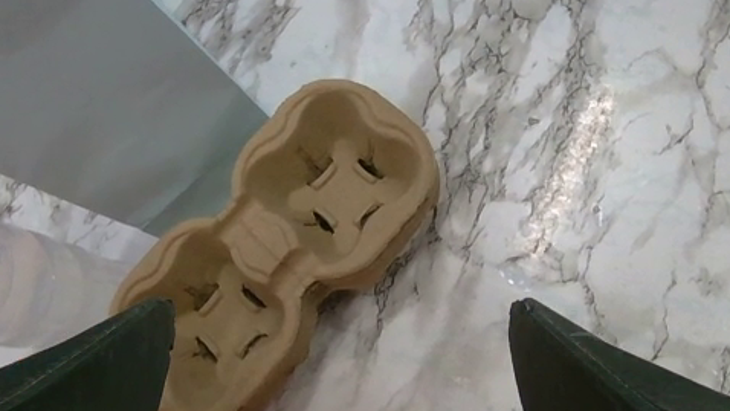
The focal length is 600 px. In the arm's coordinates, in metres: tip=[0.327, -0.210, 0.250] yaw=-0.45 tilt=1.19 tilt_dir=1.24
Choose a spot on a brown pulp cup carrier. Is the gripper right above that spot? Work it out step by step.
Brown pulp cup carrier: at (335, 182)
Where the gripper would land: (460, 378)
Gap right in the picture ≈ -0.068 m
Gap up in the picture ≈ 0.119 m
Picture right, in the arm's axes = (cos(yaw), sin(yaw)) = (cos(-0.45), sin(-0.45)) = (0.900, -0.435)
Picture up, in the arm's axes = (-sin(yaw), cos(yaw)) = (0.435, 0.900)
Move = gap right × picture right + gap up × picture up = -0.068 × (0.900, -0.435) + 0.119 × (0.435, 0.900) = (-0.009, 0.137) m
Target = tip + move = (0.327, -0.210) + (-0.009, 0.137) = (0.318, -0.073) m
Distance to move = √((-0.009)² + 0.137²) = 0.137 m
Lined up (within 0.02 m)? 0.137 ≥ 0.02, so no
